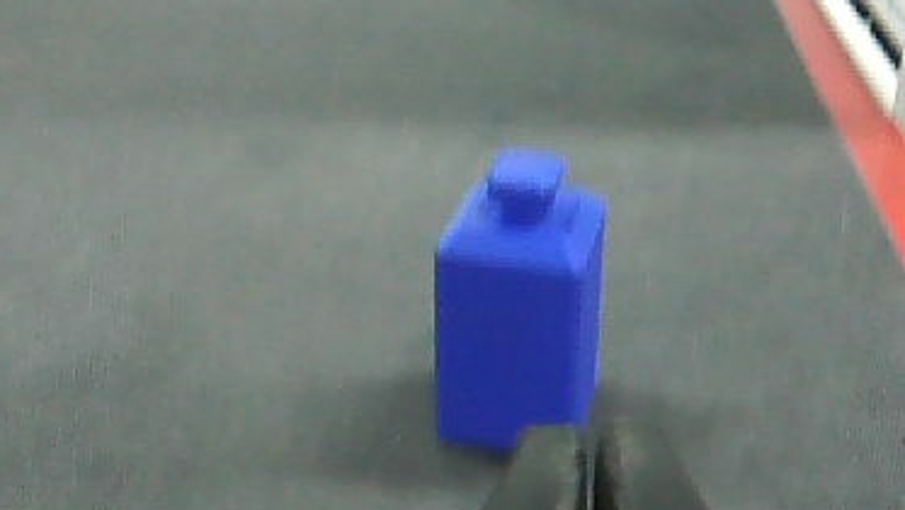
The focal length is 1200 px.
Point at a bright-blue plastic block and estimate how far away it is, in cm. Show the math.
Location: (522, 251)
Edges: (510, 451), (525, 152)
Size in the image = √((525 - 510)² + (451 - 152)²) = 299 px
Actual size ≈ 9.4 cm
Depth = focal length × actual size / size in the image = 1200 × 9.4 / 299 = 37.7 cm
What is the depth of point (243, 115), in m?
0.614
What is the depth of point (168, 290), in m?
0.459
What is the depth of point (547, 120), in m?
0.627
